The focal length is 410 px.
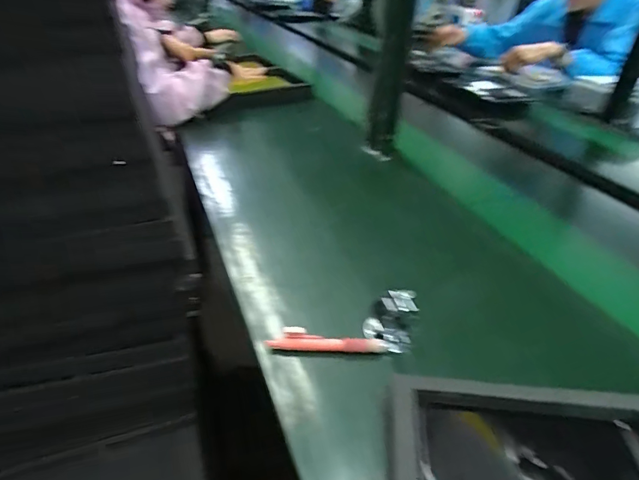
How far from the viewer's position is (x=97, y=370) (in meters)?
0.829

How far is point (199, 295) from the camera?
0.821m

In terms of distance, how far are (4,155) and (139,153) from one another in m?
0.189

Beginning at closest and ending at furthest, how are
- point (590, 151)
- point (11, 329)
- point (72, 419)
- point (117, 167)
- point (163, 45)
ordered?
point (117, 167), point (11, 329), point (72, 419), point (590, 151), point (163, 45)

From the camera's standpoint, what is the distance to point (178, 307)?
2.680ft

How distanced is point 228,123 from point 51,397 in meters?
0.706

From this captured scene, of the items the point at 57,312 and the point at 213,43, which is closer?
the point at 57,312

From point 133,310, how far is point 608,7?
1.856 m

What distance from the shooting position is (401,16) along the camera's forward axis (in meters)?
0.703

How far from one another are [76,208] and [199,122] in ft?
1.426

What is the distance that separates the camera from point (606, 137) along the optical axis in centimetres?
110.8

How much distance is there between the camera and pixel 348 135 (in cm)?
88.7

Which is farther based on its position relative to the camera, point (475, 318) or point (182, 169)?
point (182, 169)

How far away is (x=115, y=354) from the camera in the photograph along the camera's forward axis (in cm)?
82.7

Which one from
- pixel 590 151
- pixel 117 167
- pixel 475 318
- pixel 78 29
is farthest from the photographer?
pixel 590 151

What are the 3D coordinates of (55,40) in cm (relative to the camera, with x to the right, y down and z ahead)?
(-36.1, -27.2, 55.6)

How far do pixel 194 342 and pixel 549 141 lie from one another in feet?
3.635

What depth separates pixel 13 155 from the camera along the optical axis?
0.594 metres

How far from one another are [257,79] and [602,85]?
3.211 ft

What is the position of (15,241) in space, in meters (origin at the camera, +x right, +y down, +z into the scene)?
(-0.487, 0.003, 0.652)

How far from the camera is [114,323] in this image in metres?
0.794

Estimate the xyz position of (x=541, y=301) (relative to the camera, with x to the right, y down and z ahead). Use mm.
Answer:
(268, 74, 493)

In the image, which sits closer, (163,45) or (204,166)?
(204,166)
